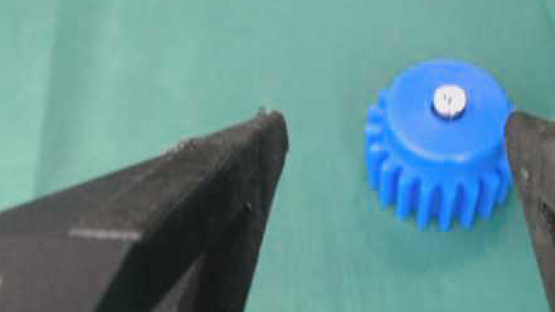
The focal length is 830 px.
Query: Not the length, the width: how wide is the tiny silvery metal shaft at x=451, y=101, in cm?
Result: ~1.3cm
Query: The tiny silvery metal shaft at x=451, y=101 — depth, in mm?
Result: ~322mm
